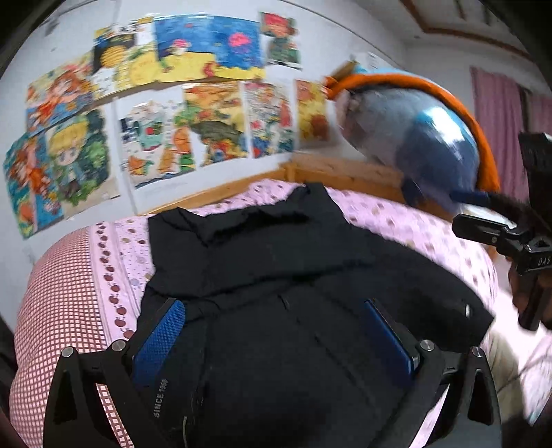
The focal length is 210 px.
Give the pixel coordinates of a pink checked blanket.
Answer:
(69,292)

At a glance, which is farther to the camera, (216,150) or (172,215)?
(216,150)

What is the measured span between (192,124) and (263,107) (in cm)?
34.7

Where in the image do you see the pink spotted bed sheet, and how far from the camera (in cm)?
(431,234), 37.9 cm

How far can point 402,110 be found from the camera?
1.462 ft

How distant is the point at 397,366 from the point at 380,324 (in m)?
0.024

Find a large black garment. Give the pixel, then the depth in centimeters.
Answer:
(276,247), 32.5 centimeters

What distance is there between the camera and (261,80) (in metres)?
0.775

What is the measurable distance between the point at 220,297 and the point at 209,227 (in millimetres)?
174

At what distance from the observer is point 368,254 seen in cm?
32.7

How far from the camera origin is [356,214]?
49.2 centimetres

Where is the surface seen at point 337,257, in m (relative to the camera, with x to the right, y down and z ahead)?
(0.098, 0.025, 0.313)

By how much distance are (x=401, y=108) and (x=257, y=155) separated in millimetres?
656

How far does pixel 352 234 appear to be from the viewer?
14.21 inches

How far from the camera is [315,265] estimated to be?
30.7cm

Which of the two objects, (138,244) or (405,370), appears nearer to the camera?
(405,370)

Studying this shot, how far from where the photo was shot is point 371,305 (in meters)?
0.098

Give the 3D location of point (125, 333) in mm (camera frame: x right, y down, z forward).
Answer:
(-220, 137, 241)

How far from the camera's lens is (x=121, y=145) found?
21.74 inches

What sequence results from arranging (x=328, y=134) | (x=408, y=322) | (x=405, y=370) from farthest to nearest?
(x=328, y=134)
(x=408, y=322)
(x=405, y=370)
